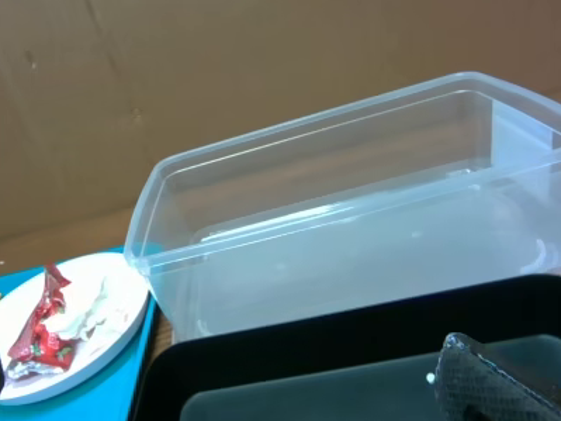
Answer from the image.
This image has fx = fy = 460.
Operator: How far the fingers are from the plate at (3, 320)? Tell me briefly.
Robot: approx 0.437m
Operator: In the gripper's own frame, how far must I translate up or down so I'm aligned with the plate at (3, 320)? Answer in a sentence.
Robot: Shift 0.241m down.
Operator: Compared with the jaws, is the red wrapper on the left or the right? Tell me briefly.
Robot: Left, as far as I can tell.
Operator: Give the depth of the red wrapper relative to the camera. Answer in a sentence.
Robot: Its depth is about 0.393m.
